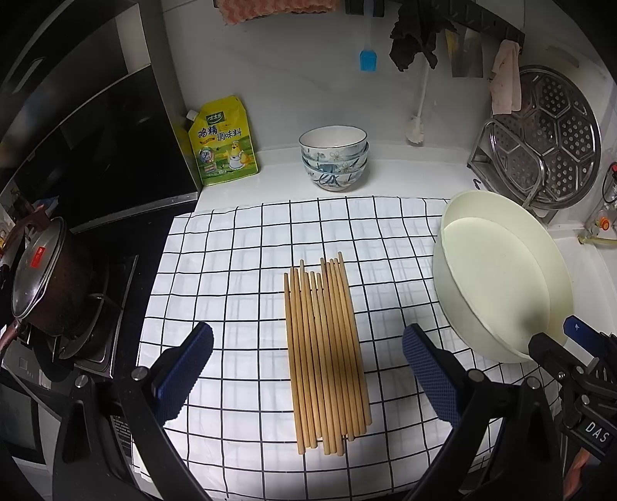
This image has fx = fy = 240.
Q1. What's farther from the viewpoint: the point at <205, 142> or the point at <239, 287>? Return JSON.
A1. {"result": "point at <205, 142>"}

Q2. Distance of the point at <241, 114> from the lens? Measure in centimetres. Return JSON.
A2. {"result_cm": 38.8}

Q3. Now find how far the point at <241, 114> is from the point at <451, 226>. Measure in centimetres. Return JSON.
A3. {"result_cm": 43.9}

